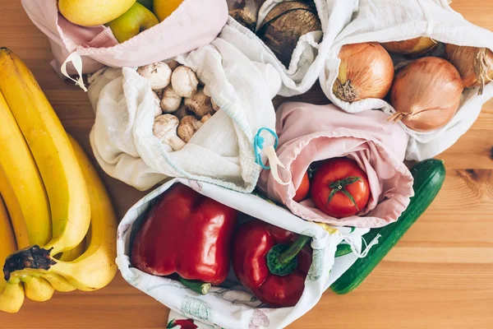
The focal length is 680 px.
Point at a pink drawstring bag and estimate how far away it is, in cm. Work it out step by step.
Pixel: (347, 142)
Edges: (277, 132), (412, 183)
Apparent size = √((412 - 277)² + (183 - 132)²) = 144 px
True size ≈ 14.5 cm
Distance = focal length · true size / apparent size = 680 · 14.5 / 144 = 68.5 cm
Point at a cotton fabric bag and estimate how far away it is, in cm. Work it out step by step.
Pixel: (207, 144)
Edges: (90, 139), (273, 108)
Apparent size = √((273 - 90)² + (139 - 108)²) = 186 px
True size ≈ 18.3 cm
Distance = focal length · true size / apparent size = 680 · 18.3 / 186 = 66.9 cm
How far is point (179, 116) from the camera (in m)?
0.710
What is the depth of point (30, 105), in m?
0.674
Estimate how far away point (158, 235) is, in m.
0.682
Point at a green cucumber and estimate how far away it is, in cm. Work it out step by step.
Pixel: (396, 229)
Edges: (342, 294), (442, 160)
Apparent size = √((442 - 342)² + (294 - 160)²) = 167 px
True size ≈ 17.7 cm
Distance = focal length · true size / apparent size = 680 · 17.7 / 167 = 72.1 cm
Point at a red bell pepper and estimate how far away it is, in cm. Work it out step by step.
Pixel: (186, 238)
Edges: (134, 240), (231, 238)
Apparent size = √((231 - 134)² + (240 - 238)²) = 97 px
True size ≈ 9.7 cm
Distance = focal length · true size / apparent size = 680 · 9.7 / 97 = 68.0 cm
